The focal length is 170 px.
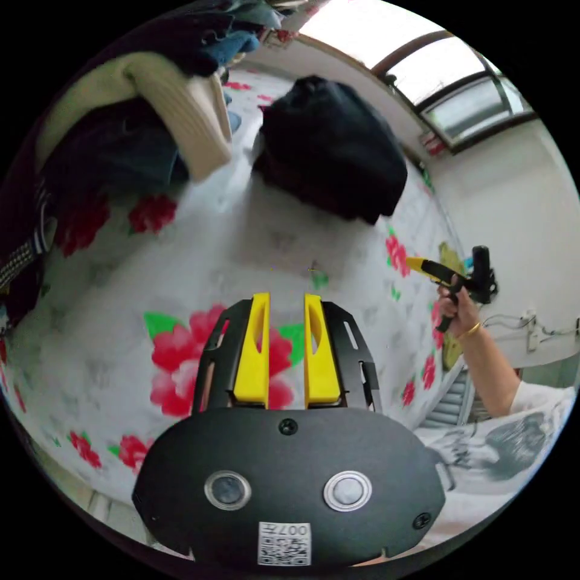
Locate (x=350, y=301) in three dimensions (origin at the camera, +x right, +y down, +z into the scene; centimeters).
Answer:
(13.1, 1.4, 37.1)

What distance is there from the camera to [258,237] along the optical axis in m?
0.306

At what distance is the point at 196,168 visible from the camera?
0.610ft

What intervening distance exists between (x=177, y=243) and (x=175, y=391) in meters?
0.238

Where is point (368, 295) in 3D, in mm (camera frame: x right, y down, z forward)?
(192, -1, 405)

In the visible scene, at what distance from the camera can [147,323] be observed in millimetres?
199

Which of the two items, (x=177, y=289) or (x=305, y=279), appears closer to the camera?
(x=177, y=289)

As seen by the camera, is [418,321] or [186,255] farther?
[418,321]

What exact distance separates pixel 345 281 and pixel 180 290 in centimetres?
33.0

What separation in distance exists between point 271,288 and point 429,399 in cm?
80.0

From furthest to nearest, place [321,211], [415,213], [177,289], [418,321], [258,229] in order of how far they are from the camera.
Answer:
[415,213], [418,321], [321,211], [258,229], [177,289]

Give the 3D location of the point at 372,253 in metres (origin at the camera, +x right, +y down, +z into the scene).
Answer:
(0.230, -0.121, 0.451)

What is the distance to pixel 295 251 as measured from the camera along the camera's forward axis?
0.335 m

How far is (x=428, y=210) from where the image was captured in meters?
0.928

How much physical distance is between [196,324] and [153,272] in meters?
0.112

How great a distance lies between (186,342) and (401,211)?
922mm

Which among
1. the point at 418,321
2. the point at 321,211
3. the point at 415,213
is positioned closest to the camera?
the point at 321,211

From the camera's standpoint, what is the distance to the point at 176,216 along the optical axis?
0.803 feet

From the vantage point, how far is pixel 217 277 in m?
0.260

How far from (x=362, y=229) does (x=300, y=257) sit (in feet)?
0.823

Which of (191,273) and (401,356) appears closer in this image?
(191,273)

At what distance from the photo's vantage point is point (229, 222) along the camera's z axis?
0.942 feet

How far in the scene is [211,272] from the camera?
0.258 metres
